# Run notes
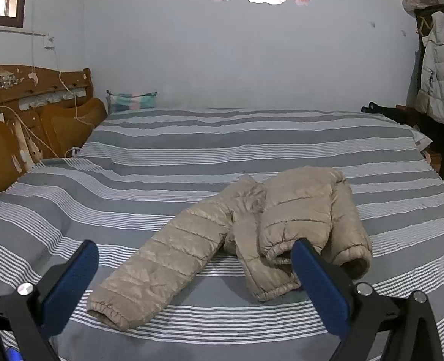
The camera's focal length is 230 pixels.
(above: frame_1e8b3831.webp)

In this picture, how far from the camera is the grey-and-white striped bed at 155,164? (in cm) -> approx. 113.8 centimeters
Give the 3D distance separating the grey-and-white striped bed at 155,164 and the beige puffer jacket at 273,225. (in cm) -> approx. 85.7 centimeters
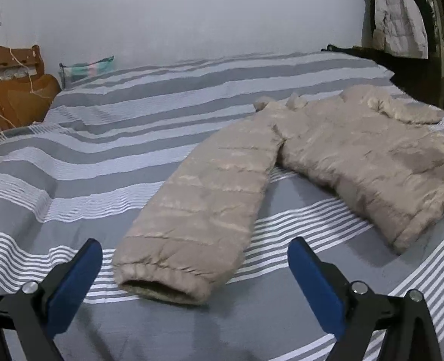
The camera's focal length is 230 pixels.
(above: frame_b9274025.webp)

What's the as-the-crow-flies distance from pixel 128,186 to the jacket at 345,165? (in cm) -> approx. 38.8 centimeters
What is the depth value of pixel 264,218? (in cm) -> approx. 30.9 centimeters
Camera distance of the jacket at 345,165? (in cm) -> approx. 28.3 centimeters
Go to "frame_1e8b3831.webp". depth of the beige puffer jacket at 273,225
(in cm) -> approx. 41.3 centimeters
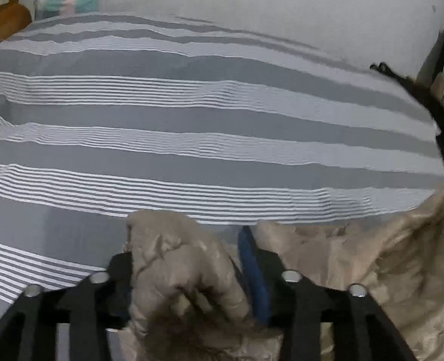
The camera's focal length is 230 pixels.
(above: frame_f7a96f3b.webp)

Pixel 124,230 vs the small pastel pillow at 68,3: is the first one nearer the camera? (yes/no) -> yes
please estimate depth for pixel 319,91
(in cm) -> approx. 71.8 centimeters
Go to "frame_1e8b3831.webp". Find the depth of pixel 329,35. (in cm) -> approx. 149.1 centimeters
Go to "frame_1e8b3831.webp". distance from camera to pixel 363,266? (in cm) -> approx. 34.5 centimeters
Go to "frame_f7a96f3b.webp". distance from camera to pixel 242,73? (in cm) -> approx. 65.9 centimeters
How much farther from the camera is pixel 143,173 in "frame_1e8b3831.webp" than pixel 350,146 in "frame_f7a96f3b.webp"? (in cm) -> 42.8 centimeters
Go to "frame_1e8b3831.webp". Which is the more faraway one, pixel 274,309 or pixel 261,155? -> pixel 261,155
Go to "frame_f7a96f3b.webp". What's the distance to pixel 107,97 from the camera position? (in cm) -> approx. 56.0 centimeters
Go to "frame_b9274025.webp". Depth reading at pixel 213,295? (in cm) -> approx. 20.9 centimeters
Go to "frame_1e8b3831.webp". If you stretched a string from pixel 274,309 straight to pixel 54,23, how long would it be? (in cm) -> approx. 197.8 centimeters
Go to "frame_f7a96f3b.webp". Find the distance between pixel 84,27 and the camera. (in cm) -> approx. 63.0 centimeters
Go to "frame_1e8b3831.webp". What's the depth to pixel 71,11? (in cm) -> approx. 120.0 centimeters
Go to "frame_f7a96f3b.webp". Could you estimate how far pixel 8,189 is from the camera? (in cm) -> approx. 30.1 centimeters
